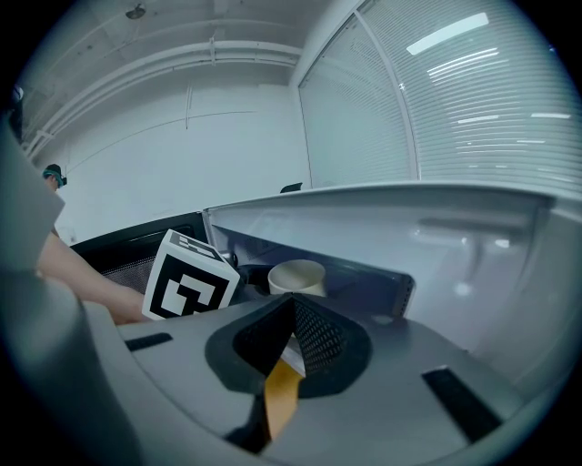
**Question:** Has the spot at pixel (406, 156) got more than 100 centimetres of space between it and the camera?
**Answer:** nope

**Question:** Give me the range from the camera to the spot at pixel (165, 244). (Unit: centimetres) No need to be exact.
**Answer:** 8

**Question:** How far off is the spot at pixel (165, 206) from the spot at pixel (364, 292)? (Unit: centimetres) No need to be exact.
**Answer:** 194

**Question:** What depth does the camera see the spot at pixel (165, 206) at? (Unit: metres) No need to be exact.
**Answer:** 1.25

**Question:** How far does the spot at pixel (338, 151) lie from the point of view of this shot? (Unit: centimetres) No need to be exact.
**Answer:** 103

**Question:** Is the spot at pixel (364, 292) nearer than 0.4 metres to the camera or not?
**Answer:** yep

